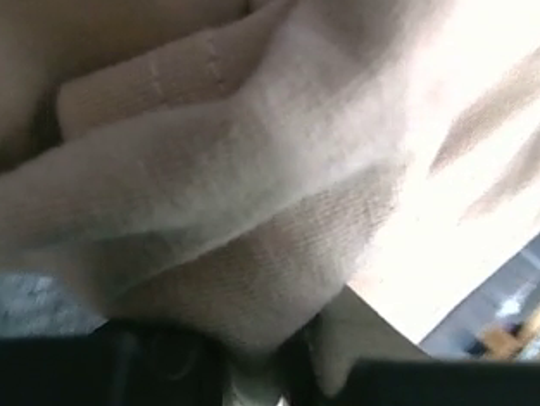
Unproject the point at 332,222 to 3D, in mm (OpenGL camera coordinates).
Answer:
(8, -2, -88)

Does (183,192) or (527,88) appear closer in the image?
(183,192)

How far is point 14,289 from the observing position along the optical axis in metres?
0.117

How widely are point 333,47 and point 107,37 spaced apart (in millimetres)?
29

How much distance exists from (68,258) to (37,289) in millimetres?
44

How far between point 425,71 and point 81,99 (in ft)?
0.143

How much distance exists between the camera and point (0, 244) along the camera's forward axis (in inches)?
3.00

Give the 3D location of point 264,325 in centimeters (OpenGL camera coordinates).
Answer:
(-0.1, -1.6, -8.8)

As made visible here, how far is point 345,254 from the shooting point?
0.091m

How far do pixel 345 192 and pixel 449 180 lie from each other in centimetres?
9.0

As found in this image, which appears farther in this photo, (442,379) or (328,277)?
(328,277)

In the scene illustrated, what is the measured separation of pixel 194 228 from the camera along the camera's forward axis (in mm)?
79

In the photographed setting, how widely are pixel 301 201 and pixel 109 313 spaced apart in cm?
2.9

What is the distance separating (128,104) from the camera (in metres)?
0.082

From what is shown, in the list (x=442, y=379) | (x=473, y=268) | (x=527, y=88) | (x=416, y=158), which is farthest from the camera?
(x=473, y=268)

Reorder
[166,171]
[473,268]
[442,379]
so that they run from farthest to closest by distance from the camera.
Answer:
1. [473,268]
2. [166,171]
3. [442,379]

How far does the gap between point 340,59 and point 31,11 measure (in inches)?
1.44

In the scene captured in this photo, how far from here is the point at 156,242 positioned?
0.080 m

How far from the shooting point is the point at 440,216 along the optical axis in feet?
0.599

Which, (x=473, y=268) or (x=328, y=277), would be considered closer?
(x=328, y=277)

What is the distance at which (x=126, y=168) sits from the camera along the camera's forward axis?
75mm

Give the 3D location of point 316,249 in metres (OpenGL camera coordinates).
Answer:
(0.006, -0.006, -0.087)

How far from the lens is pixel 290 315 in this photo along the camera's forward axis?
89 mm
